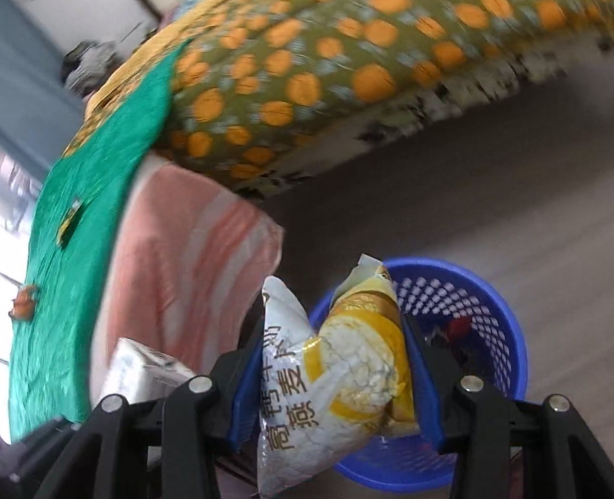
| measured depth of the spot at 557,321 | 40 cm |
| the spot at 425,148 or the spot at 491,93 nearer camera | The spot at 491,93 |
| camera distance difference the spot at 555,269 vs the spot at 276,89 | 6 cm |
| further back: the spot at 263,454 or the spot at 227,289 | The spot at 227,289 |
